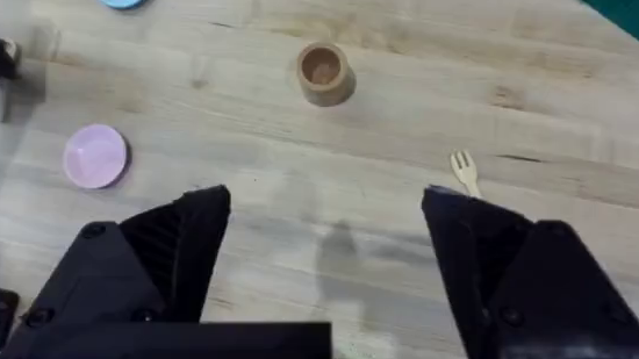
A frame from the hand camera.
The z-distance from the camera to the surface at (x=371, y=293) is 0.493 m.
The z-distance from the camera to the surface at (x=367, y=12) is 0.533 m.
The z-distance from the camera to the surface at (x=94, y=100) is 0.546 m.
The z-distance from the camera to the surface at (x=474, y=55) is 0.517 m.
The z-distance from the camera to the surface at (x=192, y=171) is 0.526 m.
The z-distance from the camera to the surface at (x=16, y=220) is 0.535 m.
